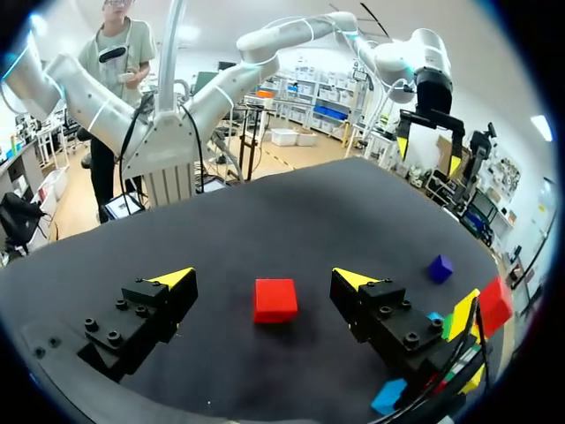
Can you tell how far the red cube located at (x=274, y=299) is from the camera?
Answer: 127 mm
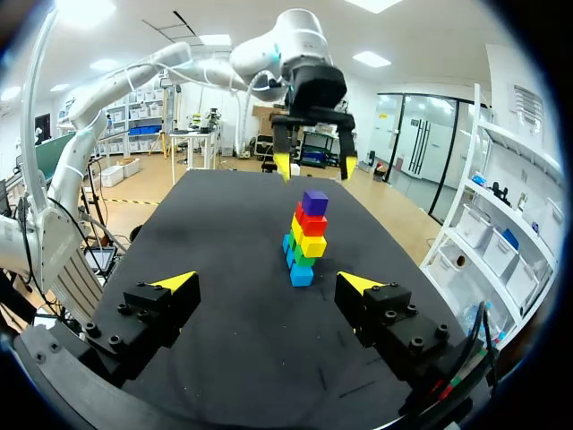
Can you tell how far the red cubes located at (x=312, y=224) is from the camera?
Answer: 281 mm
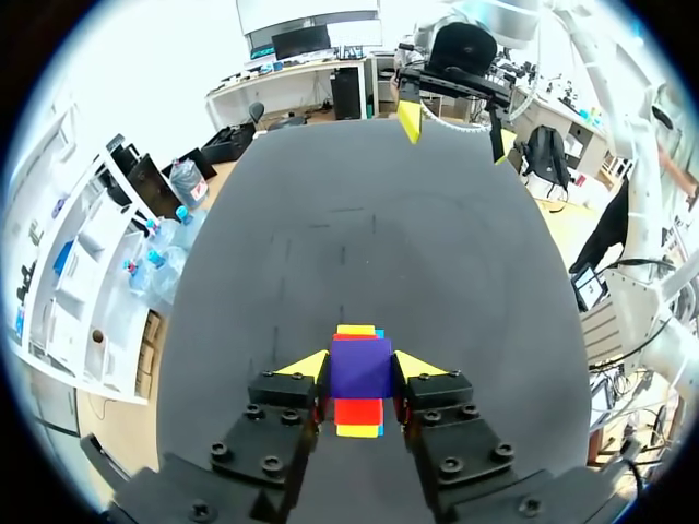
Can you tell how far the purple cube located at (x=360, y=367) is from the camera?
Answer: 102 mm
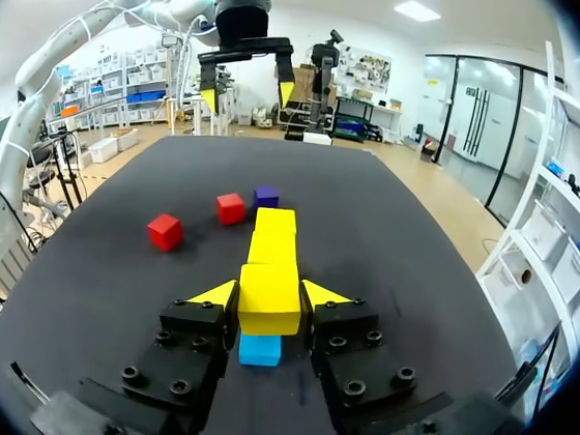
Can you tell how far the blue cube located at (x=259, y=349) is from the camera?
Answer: 137 mm
